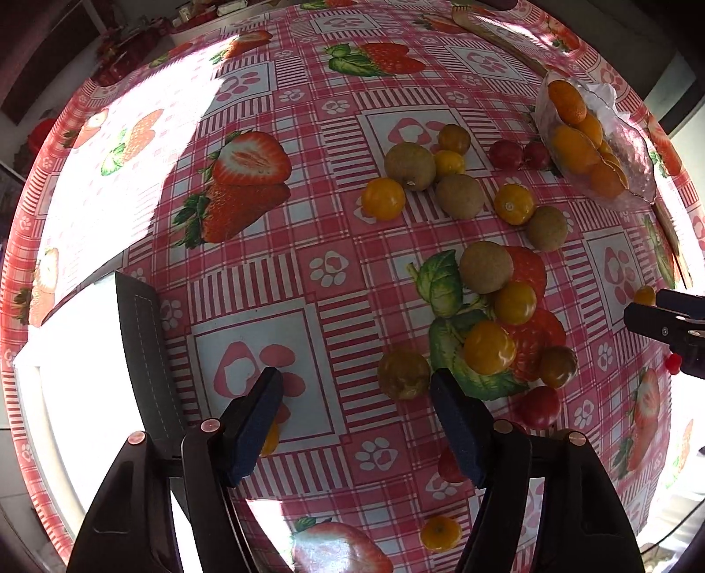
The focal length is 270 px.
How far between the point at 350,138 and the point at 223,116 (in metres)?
0.111

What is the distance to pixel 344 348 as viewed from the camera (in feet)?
0.410

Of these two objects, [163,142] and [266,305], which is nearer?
[266,305]

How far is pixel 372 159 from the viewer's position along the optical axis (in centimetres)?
14.6

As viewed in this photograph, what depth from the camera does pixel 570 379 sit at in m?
0.103

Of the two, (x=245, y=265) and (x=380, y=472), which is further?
(x=245, y=265)

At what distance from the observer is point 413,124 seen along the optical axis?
15.2 centimetres

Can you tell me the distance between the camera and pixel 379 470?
0.112m

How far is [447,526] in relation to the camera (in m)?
0.094

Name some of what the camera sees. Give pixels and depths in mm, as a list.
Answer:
- counter (309, 247): 135 mm
- dull greenish fruit (403, 375): 108 mm

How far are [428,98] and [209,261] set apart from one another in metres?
0.190

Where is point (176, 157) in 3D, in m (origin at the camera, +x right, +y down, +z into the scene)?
(-0.138, -0.110, 0.154)

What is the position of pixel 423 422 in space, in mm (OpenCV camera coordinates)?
(32, 58, 117)

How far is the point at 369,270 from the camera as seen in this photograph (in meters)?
0.132

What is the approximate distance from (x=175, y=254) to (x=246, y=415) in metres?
0.114

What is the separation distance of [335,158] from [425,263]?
3.25 inches

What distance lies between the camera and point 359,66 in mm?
169

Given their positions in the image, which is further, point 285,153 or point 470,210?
point 285,153
